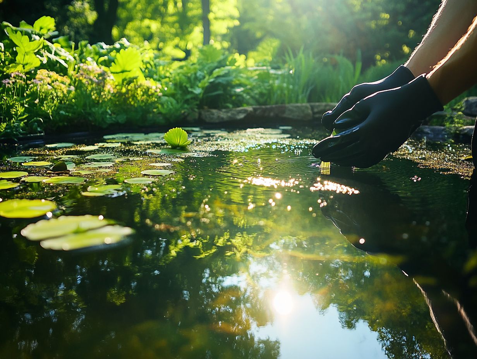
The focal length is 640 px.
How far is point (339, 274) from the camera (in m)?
0.833
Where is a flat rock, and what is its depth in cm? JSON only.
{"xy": [224, 115], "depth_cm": 259.9}
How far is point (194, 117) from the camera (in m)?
2.573
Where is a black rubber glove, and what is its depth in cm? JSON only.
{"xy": [378, 124], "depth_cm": 99.1}
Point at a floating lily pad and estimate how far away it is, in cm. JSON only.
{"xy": [89, 239], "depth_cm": 92.3}
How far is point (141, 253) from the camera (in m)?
0.887
